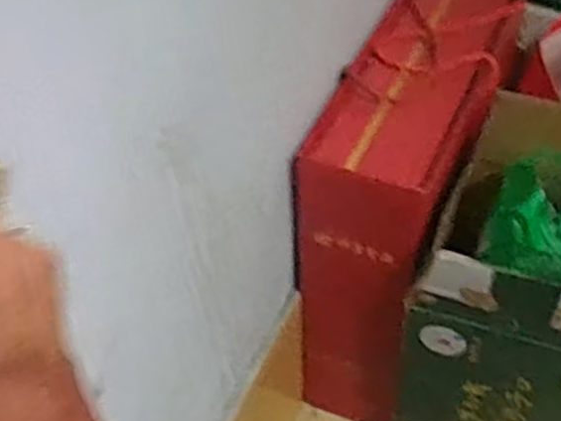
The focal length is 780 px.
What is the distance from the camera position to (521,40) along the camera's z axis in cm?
105.4

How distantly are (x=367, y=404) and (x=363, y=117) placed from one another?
331mm

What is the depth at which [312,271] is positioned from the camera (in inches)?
28.51

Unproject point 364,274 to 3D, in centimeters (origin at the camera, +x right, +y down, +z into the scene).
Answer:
(7.5, 5.6, 68.9)

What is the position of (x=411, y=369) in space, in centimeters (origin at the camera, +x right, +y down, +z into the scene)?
(12.2, 14.6, 72.4)

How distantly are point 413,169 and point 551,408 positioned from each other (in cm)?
25.8

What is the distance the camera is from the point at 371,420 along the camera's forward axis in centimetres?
86.2

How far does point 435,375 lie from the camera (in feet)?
2.353

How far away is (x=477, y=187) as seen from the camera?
80.5 centimetres

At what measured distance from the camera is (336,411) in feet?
2.922

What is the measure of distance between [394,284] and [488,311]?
89mm

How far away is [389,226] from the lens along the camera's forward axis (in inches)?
25.03

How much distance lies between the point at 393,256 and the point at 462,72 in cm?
18.6

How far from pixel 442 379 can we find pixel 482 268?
0.166m

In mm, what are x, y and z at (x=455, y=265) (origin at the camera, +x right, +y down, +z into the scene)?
(136, 43, 602)

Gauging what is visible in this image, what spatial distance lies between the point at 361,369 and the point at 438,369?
4.05 inches

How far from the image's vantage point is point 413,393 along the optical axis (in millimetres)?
754

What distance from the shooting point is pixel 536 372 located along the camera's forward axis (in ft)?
2.171
